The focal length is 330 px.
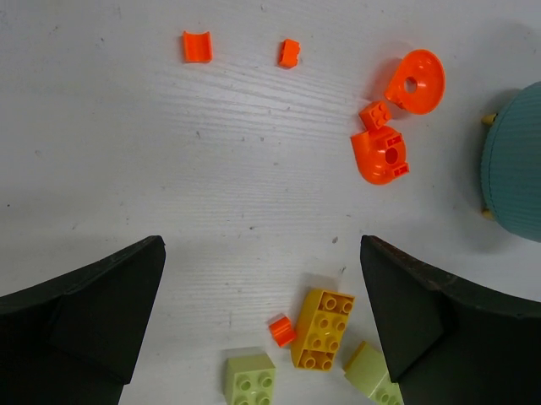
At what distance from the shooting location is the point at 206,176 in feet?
0.719

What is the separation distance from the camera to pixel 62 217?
0.192m

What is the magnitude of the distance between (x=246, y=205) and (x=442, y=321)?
0.167 m

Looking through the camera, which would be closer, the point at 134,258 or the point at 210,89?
the point at 134,258

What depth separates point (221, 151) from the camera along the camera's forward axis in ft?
0.722

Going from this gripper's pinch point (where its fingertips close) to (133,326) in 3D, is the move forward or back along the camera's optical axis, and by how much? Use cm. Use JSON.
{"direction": "back", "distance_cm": 3.1}

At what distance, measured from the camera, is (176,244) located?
21.8 cm

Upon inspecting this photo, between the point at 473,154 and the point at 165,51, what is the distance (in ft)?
0.908

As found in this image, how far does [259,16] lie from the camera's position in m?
0.216

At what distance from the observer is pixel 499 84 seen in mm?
302

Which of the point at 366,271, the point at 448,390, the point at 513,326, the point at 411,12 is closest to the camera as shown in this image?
the point at 513,326

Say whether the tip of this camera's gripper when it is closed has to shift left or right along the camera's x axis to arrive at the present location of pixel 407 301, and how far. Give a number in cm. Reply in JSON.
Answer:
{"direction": "right", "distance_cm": 4.6}

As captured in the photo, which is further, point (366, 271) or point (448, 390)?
point (366, 271)

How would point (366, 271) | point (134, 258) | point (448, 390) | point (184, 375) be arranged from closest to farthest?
point (448, 390) < point (134, 258) < point (366, 271) < point (184, 375)

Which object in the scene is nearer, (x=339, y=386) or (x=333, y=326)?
(x=333, y=326)

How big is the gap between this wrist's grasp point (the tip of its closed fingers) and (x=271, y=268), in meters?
0.101

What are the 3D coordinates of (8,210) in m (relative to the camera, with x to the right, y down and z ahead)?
(-0.147, 0.002, 0.182)

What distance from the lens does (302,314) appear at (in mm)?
259

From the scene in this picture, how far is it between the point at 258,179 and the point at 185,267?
78mm

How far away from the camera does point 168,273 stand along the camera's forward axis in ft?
0.720

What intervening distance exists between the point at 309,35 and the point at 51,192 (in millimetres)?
194

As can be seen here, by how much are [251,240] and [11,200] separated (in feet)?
0.473

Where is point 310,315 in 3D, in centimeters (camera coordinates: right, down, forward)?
(2.8, 8.2, 24.9)

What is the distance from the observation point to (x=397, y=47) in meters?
0.257

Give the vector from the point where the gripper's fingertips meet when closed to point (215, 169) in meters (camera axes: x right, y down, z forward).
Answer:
(-0.033, -0.042, 0.071)

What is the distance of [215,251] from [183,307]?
45mm

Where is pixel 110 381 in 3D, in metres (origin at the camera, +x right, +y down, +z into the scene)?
(-0.051, 0.054, 0.102)
